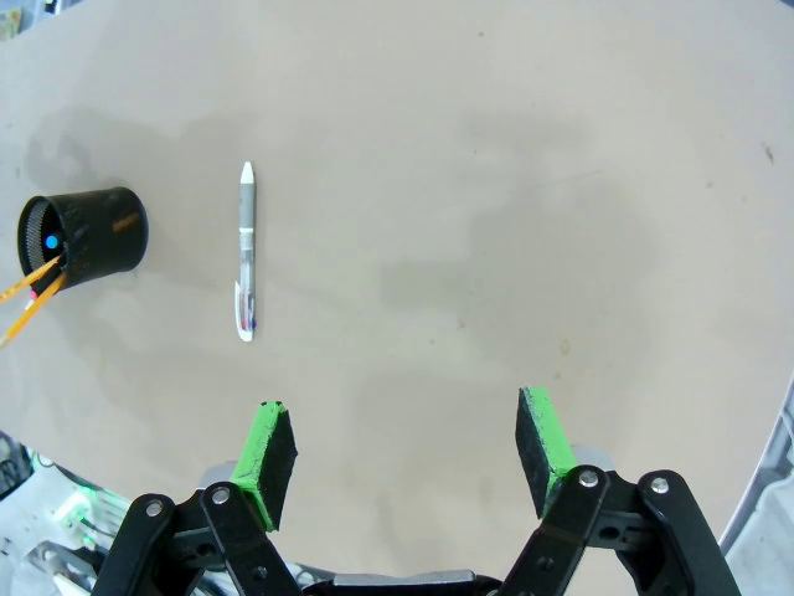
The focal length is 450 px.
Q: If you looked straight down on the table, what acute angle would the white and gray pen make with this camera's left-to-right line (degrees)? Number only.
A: 86
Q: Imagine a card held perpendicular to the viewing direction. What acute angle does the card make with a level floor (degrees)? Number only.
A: 17
